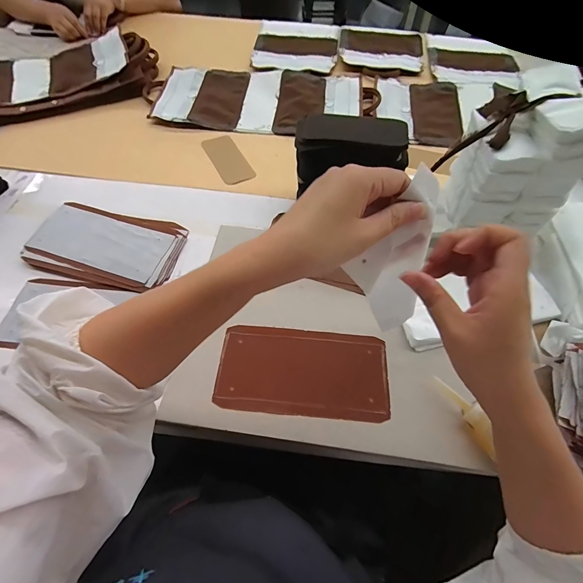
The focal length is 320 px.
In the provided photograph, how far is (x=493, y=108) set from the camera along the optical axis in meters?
0.481

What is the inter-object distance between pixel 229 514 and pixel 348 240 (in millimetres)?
308

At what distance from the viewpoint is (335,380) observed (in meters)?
0.489

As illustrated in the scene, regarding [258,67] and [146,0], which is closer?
[258,67]

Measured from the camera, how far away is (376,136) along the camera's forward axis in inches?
20.19

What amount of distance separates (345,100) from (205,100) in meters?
0.360

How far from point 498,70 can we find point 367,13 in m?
1.237

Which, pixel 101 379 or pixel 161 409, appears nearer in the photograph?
pixel 101 379

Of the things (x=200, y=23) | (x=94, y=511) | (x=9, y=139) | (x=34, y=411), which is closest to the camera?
(x=34, y=411)

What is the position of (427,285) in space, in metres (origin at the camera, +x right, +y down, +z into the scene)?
(0.103, -0.005, 0.240)

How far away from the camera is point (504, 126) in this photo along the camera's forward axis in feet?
1.535

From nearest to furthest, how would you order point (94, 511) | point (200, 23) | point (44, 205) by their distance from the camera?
point (94, 511) < point (44, 205) < point (200, 23)

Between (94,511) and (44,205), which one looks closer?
(94,511)

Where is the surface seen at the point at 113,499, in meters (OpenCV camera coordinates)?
(-0.146, 0.171, 0.261)

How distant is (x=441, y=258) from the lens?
10.43 inches

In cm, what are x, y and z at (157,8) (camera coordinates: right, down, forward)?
(-43.9, -92.4, 103.9)

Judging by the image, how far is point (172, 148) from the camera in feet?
2.386

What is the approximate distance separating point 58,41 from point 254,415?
1281 mm

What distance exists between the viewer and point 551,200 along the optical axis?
0.508 m

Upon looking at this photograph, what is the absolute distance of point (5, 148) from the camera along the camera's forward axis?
71.2 cm

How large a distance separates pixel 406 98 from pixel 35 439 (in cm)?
96.4

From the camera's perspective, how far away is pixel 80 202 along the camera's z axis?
628 millimetres

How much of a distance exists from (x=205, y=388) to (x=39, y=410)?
9.66 inches
